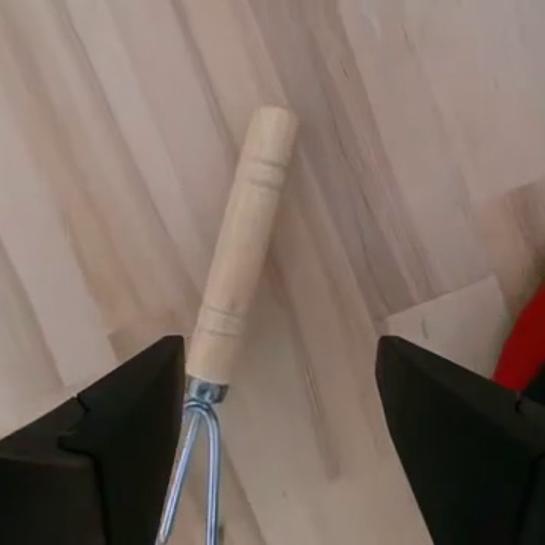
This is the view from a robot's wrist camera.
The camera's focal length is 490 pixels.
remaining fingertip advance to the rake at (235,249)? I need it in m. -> Still 0.056 m.
